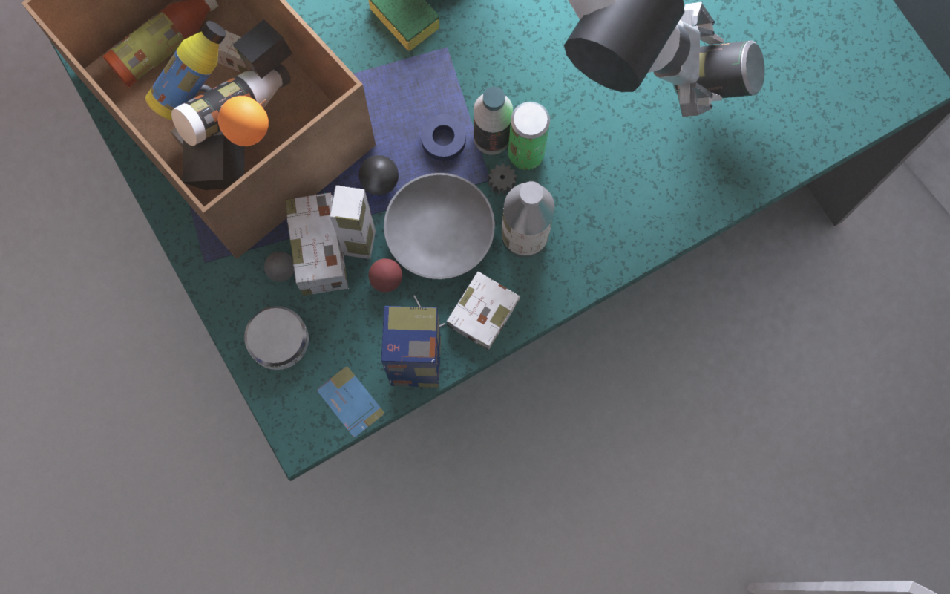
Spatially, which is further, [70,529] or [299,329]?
[70,529]

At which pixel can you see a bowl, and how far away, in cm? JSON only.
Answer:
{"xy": [439, 226], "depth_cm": 172.9}

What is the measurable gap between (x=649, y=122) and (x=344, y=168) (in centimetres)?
45.0

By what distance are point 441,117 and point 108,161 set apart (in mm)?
981

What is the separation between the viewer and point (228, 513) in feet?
7.492

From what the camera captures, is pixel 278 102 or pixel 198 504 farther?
pixel 198 504

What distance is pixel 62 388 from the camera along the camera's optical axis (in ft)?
7.670

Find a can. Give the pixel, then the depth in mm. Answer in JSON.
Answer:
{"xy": [528, 135], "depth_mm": 1627}

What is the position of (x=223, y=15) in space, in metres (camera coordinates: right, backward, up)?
(-0.375, -1.805, 0.421)

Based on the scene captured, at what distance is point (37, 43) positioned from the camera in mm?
2505

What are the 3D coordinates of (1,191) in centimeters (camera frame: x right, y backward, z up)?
(-95.3, -243.0, 21.1)

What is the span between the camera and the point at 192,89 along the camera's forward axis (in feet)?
5.318

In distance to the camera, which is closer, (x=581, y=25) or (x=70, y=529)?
(x=581, y=25)

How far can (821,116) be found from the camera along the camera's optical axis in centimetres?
177.6

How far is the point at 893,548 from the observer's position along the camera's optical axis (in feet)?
7.456

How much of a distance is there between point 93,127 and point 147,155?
0.802m

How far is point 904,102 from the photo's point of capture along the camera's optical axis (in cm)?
178.2

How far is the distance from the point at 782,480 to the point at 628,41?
1.179m

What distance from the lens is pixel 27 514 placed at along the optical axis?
2282 mm
